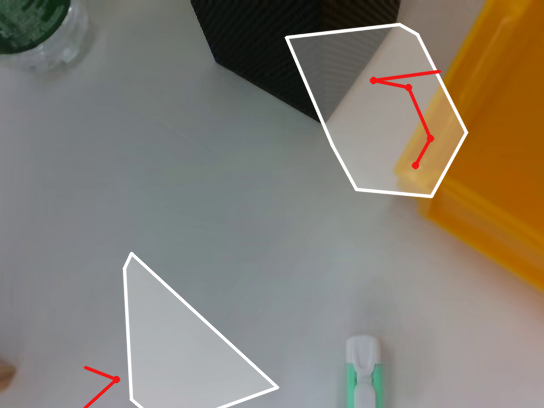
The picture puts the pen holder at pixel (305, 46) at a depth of 20.2 cm.
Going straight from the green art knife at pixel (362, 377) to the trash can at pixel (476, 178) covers 10.8 cm.
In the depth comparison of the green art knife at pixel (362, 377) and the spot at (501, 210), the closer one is the spot at (501, 210).
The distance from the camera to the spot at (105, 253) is 25.9 cm.
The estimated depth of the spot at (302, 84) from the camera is 23.5 cm.
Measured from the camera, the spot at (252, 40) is 22.5 cm away.
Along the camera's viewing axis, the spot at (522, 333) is 22.9 cm out.
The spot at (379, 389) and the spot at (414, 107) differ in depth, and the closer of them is the spot at (379, 389).
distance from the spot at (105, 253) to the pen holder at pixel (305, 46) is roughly 14.2 cm
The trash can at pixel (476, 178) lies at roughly 24.7 cm from the camera.
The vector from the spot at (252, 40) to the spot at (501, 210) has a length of 12.3 cm.
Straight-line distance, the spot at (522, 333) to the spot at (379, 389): 6.8 cm.
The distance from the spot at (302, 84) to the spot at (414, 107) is 6.4 cm.
